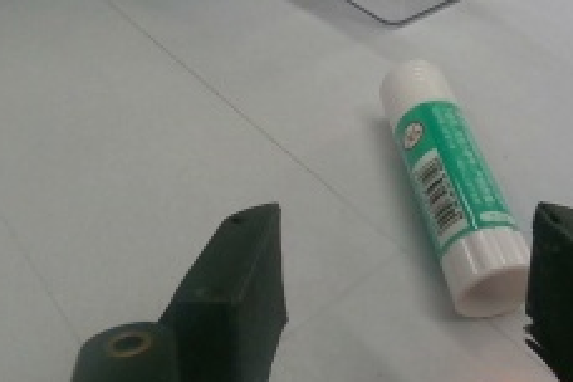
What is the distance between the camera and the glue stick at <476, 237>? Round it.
About 0.15 meters.
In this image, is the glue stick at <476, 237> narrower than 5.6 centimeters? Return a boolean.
True
